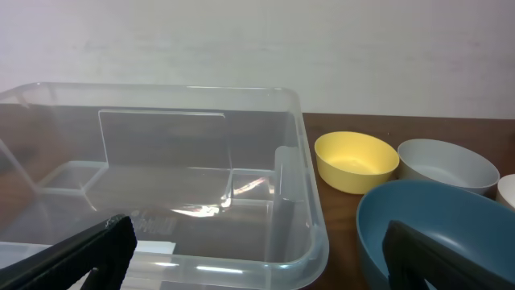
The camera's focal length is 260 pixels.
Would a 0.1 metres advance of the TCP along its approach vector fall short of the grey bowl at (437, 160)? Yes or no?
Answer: Yes
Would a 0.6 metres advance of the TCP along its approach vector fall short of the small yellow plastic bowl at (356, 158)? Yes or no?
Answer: No
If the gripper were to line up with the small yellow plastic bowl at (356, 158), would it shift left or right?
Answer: Right, that's it.
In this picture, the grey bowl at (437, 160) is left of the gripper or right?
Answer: I'd say right.
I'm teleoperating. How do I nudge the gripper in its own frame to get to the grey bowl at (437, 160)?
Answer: In the end effector's own frame, reaching the grey bowl at (437, 160) takes a move of 0.299 metres to the right, 0.132 metres down and 0.309 metres forward.
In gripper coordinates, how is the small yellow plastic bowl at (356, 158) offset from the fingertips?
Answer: It's 0.171 metres to the right, 0.135 metres down and 0.323 metres forward in the gripper's frame.
